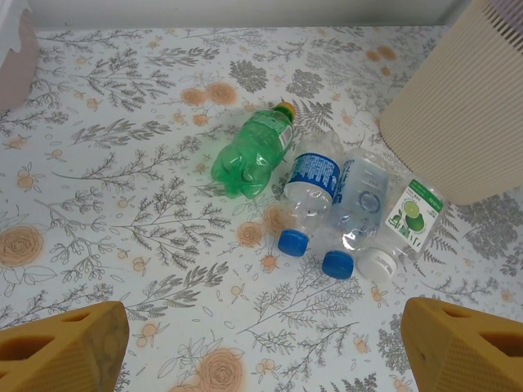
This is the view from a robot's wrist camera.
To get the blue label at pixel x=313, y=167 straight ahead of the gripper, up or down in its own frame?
Move the gripper down.
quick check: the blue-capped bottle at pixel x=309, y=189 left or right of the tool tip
I'm going with right.
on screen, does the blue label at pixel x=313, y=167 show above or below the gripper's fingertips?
The blue label at pixel x=313, y=167 appears above the gripper's fingertips in the photo.
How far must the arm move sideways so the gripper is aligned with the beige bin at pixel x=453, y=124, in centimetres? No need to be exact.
24cm to the right, roughly.
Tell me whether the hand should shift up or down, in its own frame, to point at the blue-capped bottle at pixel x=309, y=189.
The gripper should go down.
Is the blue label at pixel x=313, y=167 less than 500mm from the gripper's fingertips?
Yes.
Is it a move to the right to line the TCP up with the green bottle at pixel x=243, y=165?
No.
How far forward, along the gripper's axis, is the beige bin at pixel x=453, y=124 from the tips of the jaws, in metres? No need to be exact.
0.34m in the pointing direction.
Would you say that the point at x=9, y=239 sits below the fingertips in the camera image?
No.
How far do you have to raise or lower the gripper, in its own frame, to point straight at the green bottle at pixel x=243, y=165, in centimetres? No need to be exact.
Shift 4cm down.
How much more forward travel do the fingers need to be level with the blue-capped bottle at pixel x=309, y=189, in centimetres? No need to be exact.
25cm ahead.
